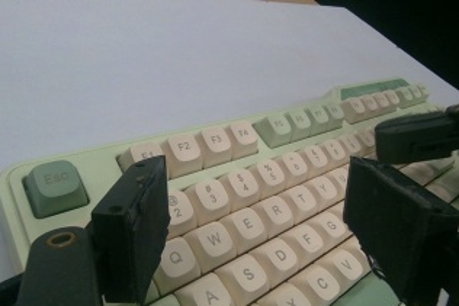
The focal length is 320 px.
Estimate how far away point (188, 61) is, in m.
0.275
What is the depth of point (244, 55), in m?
0.315
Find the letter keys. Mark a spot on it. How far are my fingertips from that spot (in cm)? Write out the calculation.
Where the fingertips would meet: pixel (253, 179), depth ≈ 11.2 cm
Letter keys: pixel (244, 224), depth ≈ 14.0 cm
Ahead = object depth - fingertip depth = 14.0 - 11.2 = 2.8 cm
Right of the fingertips ≈ -0.1 cm
Down from the fingertips ≈ 2.0 cm
Total distance = √(ahead² + right² + down²) = √(2.8² + (-0.1)² + 2.0²) = 3.4 cm
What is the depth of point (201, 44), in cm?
30.2
